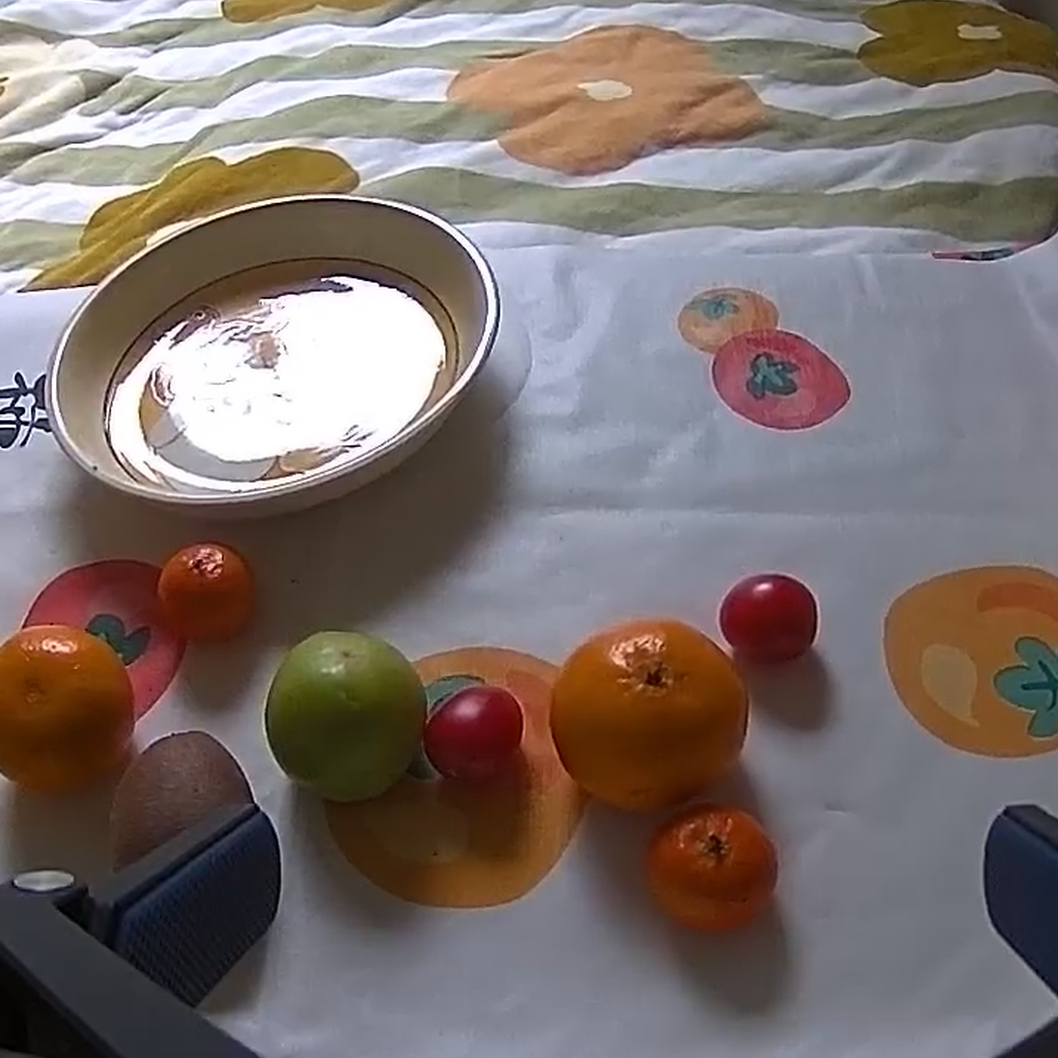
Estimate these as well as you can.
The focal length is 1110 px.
The small mandarin is roughly 3.9 centimetres across.
The z-distance from the camera to the small mandarin is 31.2 centimetres.
